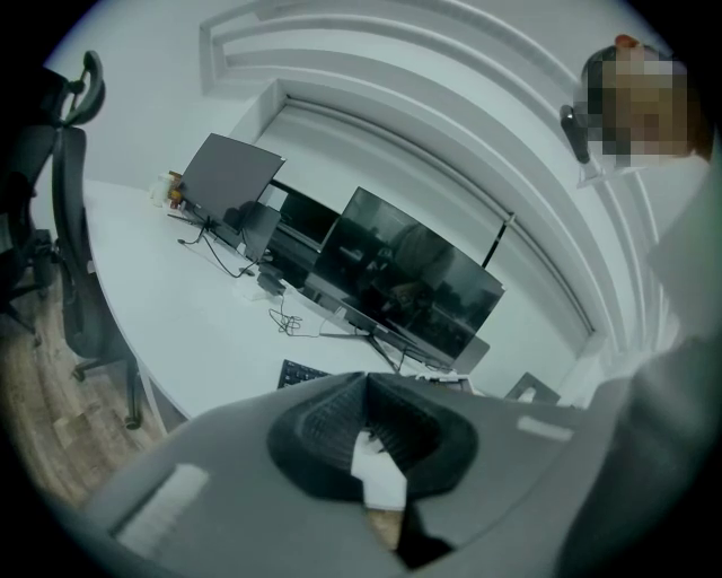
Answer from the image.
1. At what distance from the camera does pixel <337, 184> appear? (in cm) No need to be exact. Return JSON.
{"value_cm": 91}
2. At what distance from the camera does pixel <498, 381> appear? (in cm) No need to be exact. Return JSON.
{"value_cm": 101}
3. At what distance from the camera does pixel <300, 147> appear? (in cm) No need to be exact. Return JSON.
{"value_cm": 88}
